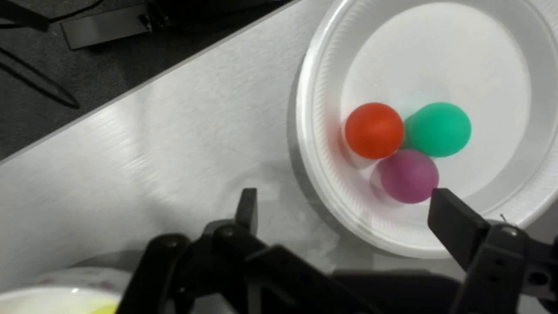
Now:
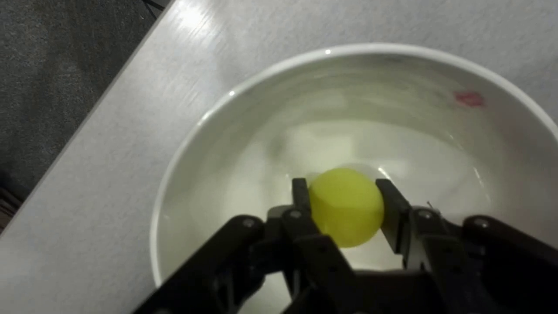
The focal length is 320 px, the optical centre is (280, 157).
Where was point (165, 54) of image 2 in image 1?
out of view
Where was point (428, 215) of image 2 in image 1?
on the gripper
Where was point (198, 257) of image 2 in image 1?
on the gripper
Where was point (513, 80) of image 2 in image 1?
hidden
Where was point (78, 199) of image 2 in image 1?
out of view
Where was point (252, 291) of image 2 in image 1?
on the gripper
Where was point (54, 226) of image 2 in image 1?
out of view
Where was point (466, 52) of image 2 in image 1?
hidden
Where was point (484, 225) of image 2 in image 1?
on the gripper
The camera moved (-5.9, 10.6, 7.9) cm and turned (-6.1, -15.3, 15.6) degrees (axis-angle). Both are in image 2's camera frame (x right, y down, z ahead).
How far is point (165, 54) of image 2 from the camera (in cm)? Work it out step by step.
Same point in image 1: out of view, so can't triangulate
Estimated depth ≈ 18.8 cm
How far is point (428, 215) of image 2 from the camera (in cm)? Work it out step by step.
Same point in image 1: it moves with the camera, so can't triangulate
Estimated depth ≈ 12.5 cm
